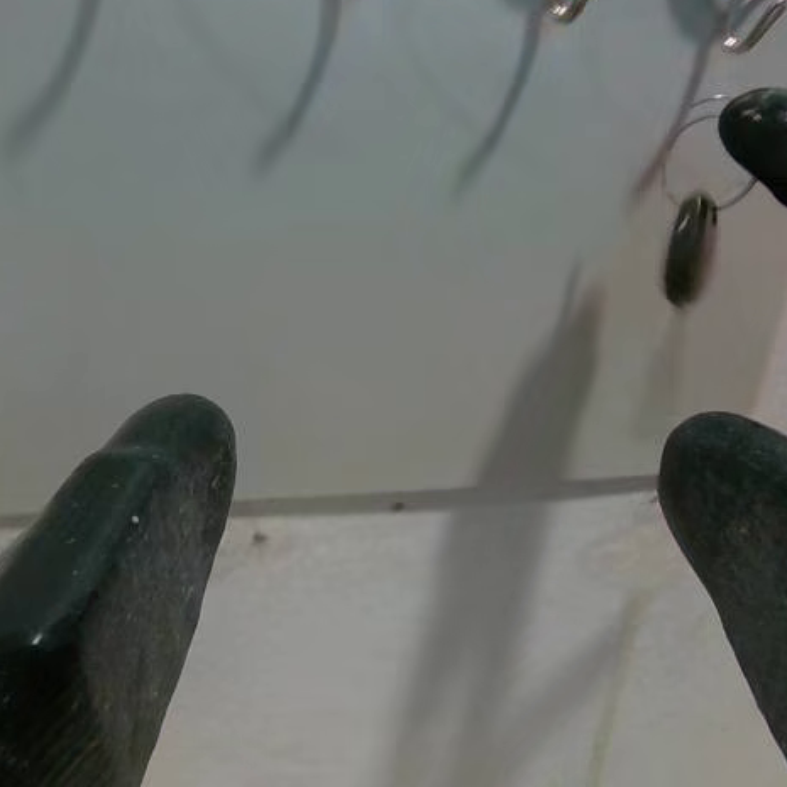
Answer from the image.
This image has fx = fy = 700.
Longest side of the dark key — how long? [cm]
Answer: 4.1
depth of the dark key
[cm]
Answer: 25.2
